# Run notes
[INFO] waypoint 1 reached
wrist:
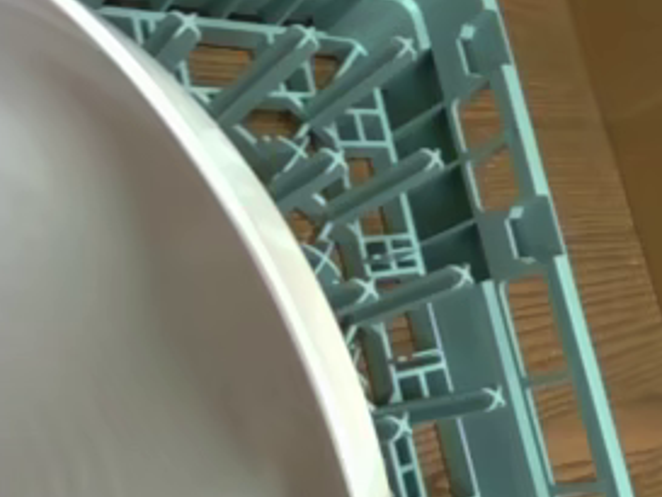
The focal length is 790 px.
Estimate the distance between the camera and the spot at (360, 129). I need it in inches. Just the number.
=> 16.8
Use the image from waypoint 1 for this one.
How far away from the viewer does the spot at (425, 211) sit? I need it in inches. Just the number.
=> 16.4
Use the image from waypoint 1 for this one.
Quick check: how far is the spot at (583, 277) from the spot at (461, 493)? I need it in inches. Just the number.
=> 7.6
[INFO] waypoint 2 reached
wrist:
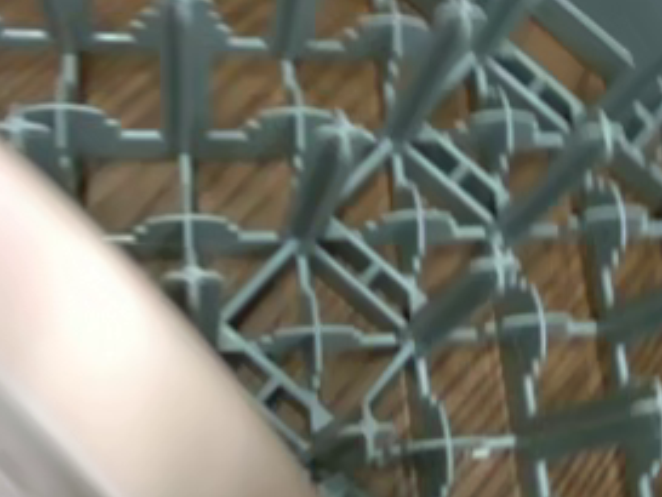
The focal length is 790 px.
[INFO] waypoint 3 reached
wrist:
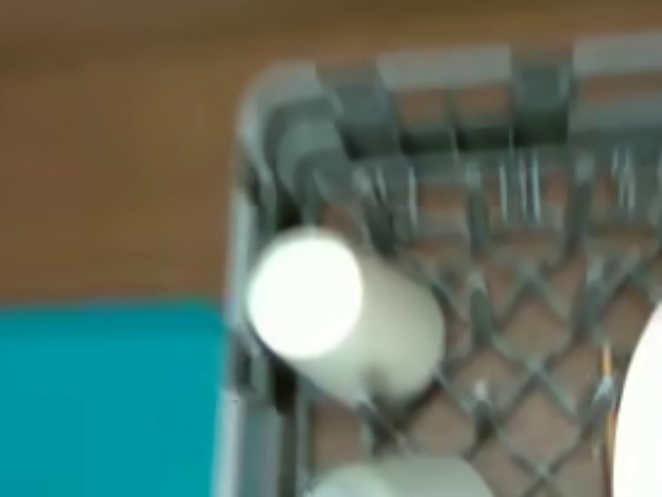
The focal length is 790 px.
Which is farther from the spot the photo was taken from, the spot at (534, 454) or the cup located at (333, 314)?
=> spot at (534, 454)
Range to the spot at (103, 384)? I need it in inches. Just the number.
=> 18.5
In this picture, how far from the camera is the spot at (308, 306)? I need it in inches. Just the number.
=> 13.4
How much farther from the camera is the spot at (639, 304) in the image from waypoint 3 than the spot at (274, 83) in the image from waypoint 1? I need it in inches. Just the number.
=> 2.5
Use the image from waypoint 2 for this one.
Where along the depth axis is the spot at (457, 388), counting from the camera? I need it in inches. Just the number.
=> 10.2
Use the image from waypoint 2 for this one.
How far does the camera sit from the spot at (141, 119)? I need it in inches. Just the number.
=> 11.0
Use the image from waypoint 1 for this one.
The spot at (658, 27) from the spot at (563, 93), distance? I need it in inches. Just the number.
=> 3.0
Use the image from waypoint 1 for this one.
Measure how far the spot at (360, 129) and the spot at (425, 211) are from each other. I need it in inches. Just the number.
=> 2.2
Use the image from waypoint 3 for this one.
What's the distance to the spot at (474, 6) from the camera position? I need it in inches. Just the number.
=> 20.3
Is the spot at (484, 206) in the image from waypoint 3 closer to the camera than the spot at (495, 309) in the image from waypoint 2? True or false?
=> False.
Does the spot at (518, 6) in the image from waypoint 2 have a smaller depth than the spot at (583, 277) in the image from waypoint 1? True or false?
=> True.
